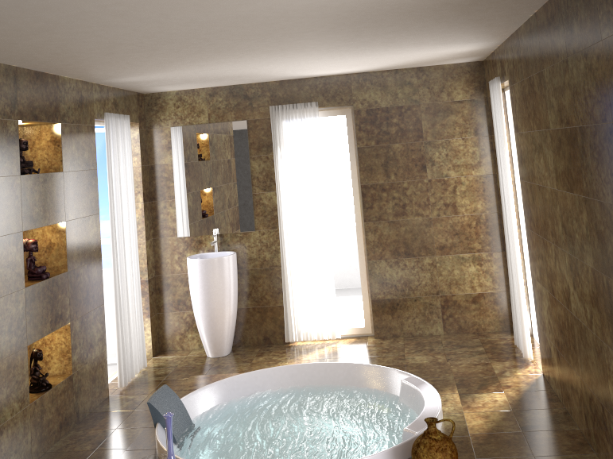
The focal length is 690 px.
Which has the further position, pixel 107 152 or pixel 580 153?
pixel 107 152

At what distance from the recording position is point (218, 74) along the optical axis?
18.7 feet

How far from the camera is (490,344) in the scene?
6.25 meters

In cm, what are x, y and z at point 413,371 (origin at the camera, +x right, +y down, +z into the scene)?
(78, 100, 535)

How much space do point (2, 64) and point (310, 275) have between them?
3.49 m

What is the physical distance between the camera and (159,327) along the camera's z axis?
7.00 meters

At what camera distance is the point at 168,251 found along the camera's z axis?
6904 mm

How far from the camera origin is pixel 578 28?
3167 millimetres

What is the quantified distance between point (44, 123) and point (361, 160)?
2932mm

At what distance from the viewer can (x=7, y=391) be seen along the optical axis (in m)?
4.39

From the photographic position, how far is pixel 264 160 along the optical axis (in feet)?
21.9

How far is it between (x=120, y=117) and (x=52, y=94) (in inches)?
45.5

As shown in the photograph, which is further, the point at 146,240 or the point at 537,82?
the point at 146,240

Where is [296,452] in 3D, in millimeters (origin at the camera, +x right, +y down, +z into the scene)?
(-57, 1236, 4282)

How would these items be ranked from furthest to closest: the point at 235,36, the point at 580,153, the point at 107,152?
the point at 107,152, the point at 235,36, the point at 580,153

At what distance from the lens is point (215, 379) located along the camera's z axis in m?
5.58

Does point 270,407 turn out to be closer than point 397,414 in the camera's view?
No

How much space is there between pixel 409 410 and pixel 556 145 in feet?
6.41

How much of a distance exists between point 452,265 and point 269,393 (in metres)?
2.23

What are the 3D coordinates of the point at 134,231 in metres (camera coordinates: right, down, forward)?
(-1.54, 0.01, 6.32)

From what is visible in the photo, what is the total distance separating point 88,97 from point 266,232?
2.17 metres

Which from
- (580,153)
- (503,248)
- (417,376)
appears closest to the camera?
(580,153)

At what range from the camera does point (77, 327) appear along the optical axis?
17.4 feet
